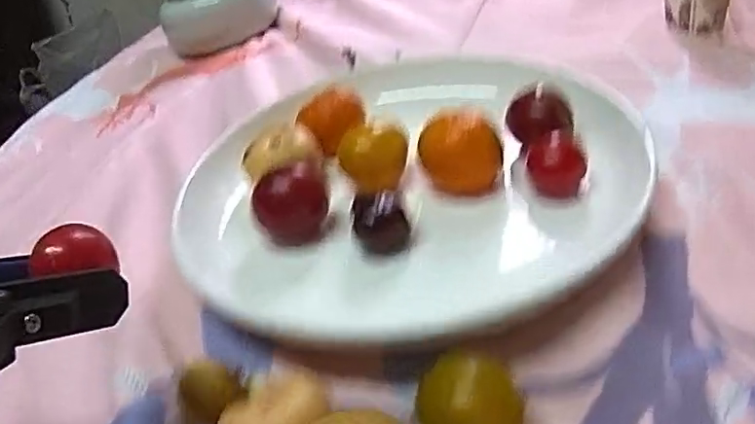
(1) To put the white plate at x=493, y=259 at the image centre by sliding the object itself, should it move left or right?
Solution: left
(2) If you covered the half of the photo that does show the part of the white plate at x=493, y=259, which half would stay visible, left or right?
Solution: left
